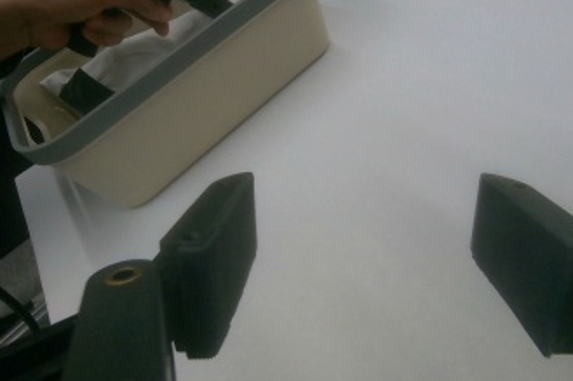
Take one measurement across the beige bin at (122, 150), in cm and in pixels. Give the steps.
Physical span ≈ 24.4 cm
Opposite edges: (30, 159), (317, 1)
Span in pixels = √((317 − 30)² + (159 − 1)²) = 328 px
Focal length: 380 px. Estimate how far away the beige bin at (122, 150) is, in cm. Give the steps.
Distance from the camera = focal length × physical span / span in pixels = 380 × 24.4 / 328 = 28.3 cm
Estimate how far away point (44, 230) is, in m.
0.334
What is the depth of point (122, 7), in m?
0.316
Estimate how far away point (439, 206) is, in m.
0.226
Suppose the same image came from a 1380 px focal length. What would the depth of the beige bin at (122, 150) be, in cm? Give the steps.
Distance from the camera = focal length × physical span / span in pixels = 1380 × 24.4 / 328 = 102.7 cm
